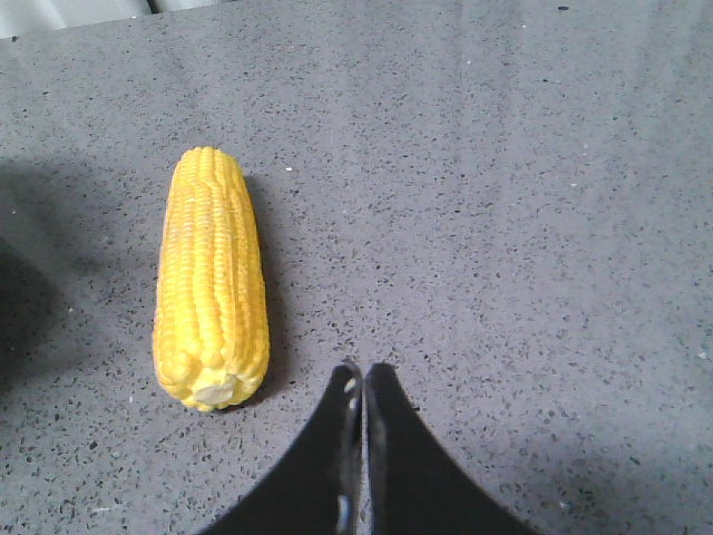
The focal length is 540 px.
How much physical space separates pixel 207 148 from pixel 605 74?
28.2 centimetres

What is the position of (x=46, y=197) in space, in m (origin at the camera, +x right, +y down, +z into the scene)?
(-0.211, -0.039, 0.370)

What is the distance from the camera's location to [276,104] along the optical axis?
412mm

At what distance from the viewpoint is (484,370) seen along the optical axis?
0.256 m

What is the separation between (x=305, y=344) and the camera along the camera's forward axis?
0.275 metres

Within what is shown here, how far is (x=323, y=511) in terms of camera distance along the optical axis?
0.219 ft

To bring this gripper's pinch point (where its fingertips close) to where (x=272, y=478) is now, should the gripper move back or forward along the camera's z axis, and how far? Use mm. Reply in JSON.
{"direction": "back", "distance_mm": 42}

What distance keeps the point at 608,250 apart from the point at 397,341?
0.410 ft

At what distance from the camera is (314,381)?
0.859ft

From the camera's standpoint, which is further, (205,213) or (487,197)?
(487,197)

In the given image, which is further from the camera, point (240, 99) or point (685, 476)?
point (240, 99)

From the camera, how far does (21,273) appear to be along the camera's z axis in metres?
0.328

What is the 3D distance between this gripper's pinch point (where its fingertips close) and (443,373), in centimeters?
14.7

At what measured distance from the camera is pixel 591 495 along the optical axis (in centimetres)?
21.8

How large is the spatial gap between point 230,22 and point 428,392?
1.317 ft

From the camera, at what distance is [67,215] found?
1.171ft

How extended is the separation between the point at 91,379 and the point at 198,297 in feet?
0.281

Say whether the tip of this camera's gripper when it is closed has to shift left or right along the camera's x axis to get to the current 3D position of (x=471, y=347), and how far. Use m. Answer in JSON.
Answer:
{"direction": "right", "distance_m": 0.053}

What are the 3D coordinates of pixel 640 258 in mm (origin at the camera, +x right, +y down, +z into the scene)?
(146, 1, 288)

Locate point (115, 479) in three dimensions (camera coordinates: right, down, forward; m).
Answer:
(-0.108, 0.099, 0.242)

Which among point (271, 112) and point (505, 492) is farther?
point (271, 112)

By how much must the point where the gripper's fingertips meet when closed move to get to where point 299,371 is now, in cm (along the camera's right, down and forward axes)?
(-3.1, 2.5, 14.9)

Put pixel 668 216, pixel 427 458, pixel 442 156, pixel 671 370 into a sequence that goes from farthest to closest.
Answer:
pixel 442 156 > pixel 668 216 > pixel 671 370 > pixel 427 458

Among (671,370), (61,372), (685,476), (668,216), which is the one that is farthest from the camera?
(668,216)

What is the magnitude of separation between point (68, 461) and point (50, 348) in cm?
6.9

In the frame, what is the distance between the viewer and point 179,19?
0.515 metres
